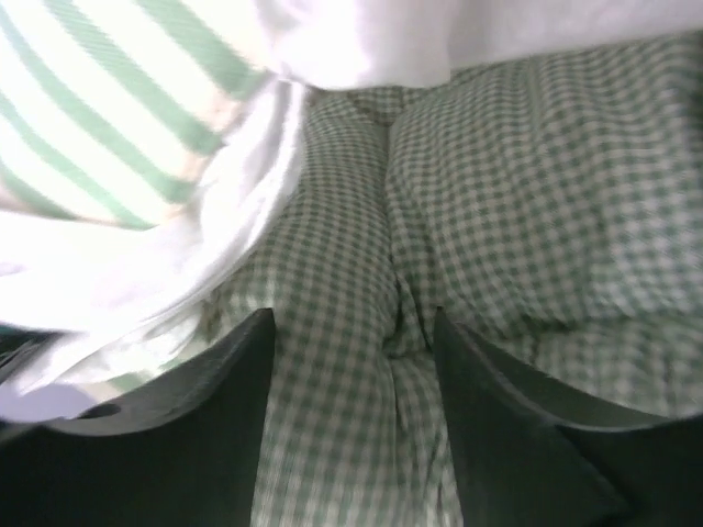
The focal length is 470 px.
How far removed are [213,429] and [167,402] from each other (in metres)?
0.012

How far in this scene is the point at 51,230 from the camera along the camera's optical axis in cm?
13.3

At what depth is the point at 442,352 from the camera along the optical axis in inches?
5.27

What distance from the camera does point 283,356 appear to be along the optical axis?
0.149 m

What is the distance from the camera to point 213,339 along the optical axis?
15.1cm

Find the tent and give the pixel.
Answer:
(93,99)

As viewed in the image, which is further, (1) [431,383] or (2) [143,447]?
(1) [431,383]

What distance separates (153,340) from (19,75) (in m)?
0.077

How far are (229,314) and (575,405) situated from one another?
11.0 cm

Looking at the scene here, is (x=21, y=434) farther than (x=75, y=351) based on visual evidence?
No

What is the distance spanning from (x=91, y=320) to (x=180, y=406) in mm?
71

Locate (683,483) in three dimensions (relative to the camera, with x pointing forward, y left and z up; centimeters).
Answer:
(4.0, -2.9, -1.9)

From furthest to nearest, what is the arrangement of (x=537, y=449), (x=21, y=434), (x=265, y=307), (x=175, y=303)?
(x=265, y=307)
(x=175, y=303)
(x=537, y=449)
(x=21, y=434)

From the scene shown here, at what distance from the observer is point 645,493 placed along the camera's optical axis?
46 mm

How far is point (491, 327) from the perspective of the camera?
0.170m

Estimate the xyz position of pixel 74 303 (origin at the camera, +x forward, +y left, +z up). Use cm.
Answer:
(13.2, 7.7, -1.1)

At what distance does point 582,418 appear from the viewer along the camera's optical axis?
0.219 ft

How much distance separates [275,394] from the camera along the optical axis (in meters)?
0.144

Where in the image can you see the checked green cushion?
(556, 220)
